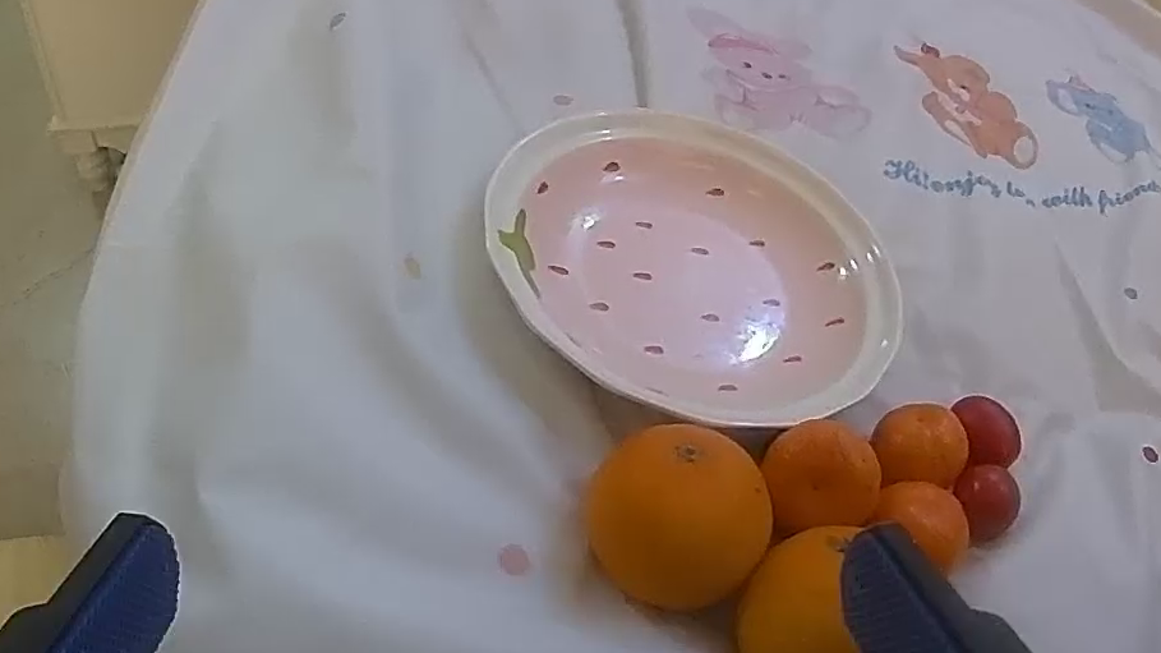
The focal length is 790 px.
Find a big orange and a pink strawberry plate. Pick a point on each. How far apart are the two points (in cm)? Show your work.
Big orange: pixel (676, 509), depth ≈ 23.3 cm
Pink strawberry plate: pixel (676, 256), depth ≈ 37.6 cm
Gap in the image plane ≈ 9.1 cm
Depth gap = 37.6 − 23.3 = 14.3 cm
Straight-line distance = √(gap in the image plane² + depth gap²) = √(9.1² + 14.3²) = 16.9 cm
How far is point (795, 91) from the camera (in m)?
0.483
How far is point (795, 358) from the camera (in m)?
0.337
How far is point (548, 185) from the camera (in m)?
0.378
